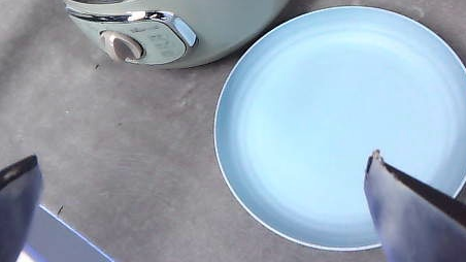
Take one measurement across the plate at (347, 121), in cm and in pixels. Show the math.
True size ≈ 20.1 cm
Edge pixels: (235, 196), (454, 53)
Size in pixels = sqrt((454 - 235)^2 + (196 - 53)^2) = 262 px
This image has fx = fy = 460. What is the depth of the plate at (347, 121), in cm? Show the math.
Depth = focal length * true size / size in pixels = 460 * 20.1 / 262 = 35.3 cm
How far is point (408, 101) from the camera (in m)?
0.370
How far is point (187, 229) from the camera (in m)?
0.404
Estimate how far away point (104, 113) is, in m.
0.498
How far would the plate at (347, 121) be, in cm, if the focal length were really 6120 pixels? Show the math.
Depth = focal length * true size / size in pixels = 6120 * 20.1 / 262 = 469.5 cm
